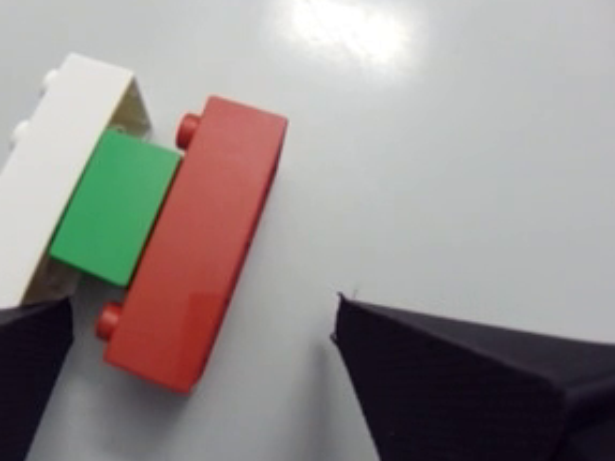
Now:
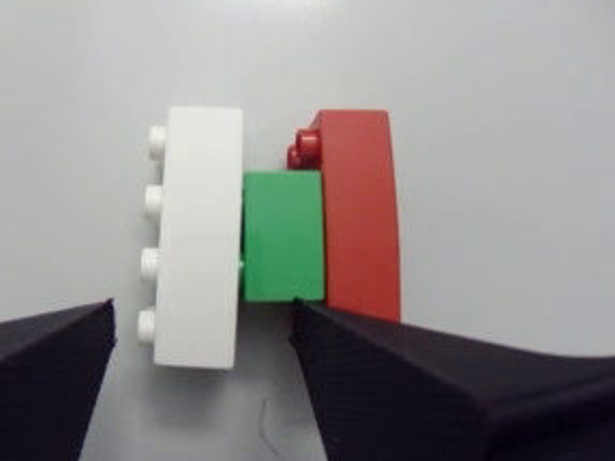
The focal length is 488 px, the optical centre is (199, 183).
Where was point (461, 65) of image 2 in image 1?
[552, 32]
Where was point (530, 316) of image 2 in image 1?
[613, 269]
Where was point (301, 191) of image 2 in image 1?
moved
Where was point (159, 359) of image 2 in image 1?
moved
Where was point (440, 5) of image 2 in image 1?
out of view
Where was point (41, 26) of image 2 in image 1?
out of view
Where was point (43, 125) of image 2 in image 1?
out of view
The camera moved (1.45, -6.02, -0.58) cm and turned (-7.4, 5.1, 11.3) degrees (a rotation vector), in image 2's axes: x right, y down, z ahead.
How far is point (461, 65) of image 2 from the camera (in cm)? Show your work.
Match in image 1: (552, 32)
Lens distortion: too large to triangulate
Depth ≈ 15.4 cm
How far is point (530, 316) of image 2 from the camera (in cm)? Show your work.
Match in image 1: (613, 269)
Lens distortion: too large to triangulate
Depth ≈ 13.7 cm
